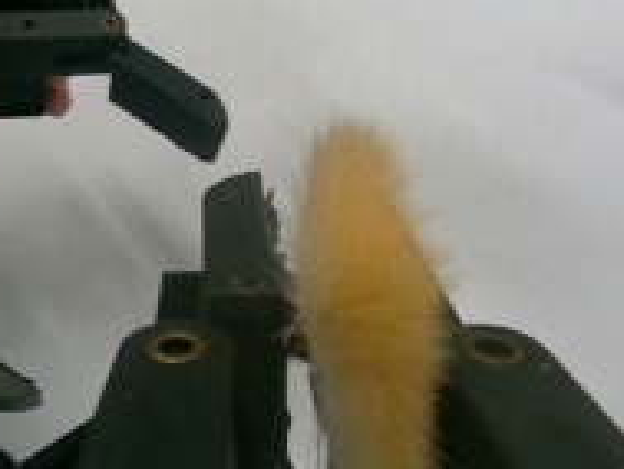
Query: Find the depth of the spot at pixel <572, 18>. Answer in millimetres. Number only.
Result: 306
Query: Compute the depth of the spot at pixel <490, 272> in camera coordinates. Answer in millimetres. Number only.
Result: 251
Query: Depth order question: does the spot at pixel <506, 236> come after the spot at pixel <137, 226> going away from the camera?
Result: No
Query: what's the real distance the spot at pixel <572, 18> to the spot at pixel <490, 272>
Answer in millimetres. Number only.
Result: 125
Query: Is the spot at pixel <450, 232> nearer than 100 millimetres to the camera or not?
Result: No
